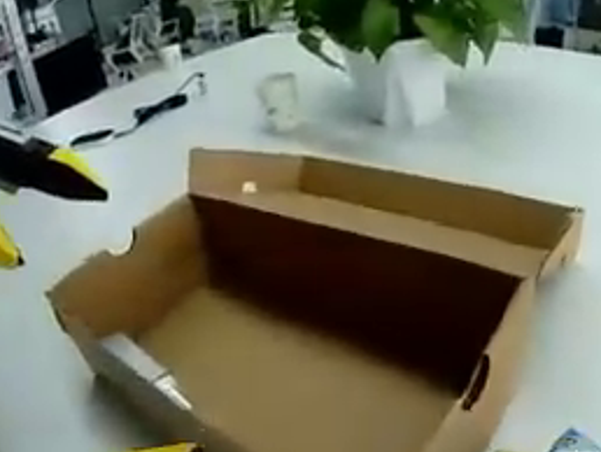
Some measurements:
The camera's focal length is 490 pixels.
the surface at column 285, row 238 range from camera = 35.4 cm
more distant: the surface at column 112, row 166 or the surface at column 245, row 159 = the surface at column 112, row 166
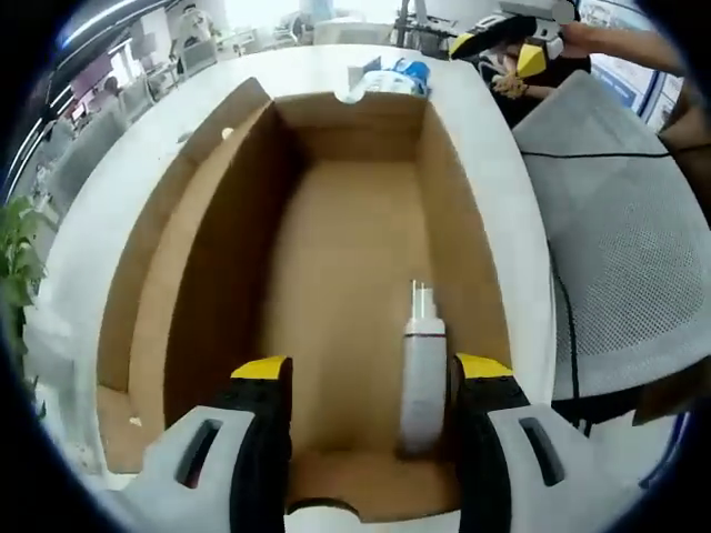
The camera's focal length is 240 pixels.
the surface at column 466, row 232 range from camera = 13.3 cm
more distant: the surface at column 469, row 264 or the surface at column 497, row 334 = the surface at column 469, row 264
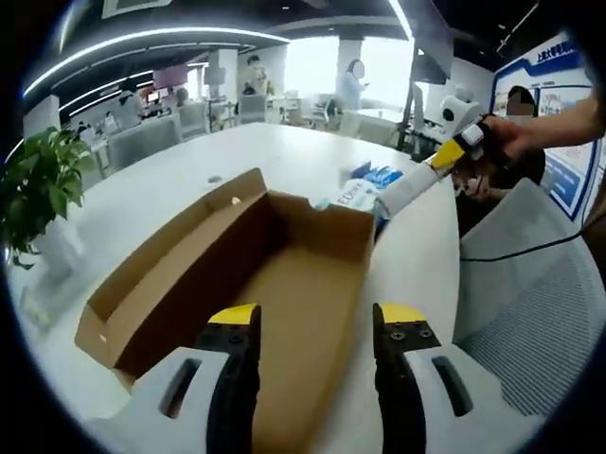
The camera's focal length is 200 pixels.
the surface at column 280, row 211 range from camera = 28.3 cm
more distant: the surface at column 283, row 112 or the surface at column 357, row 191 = the surface at column 283, row 112
